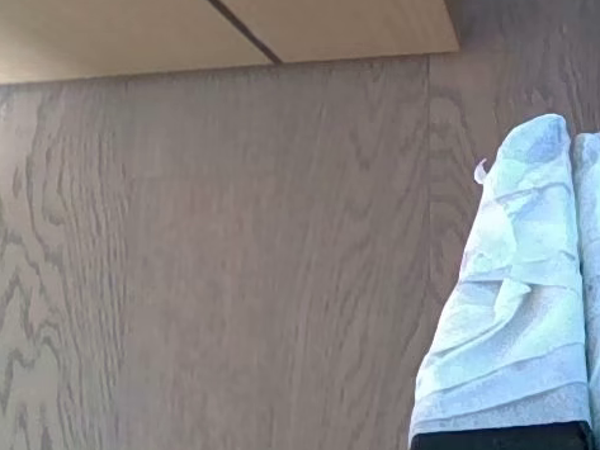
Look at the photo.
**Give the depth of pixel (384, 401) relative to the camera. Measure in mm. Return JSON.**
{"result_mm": 684}

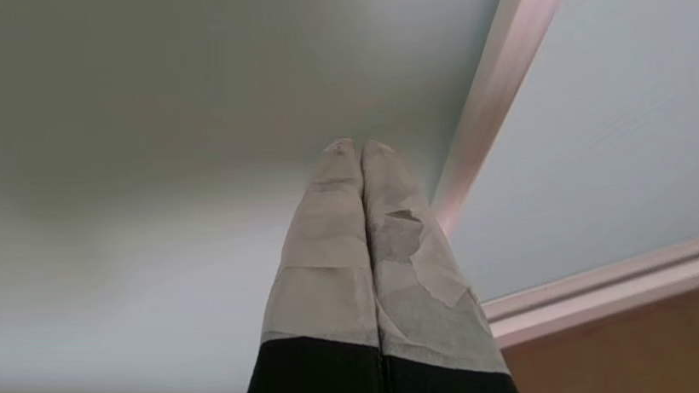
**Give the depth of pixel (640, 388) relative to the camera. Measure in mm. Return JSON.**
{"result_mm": 733}

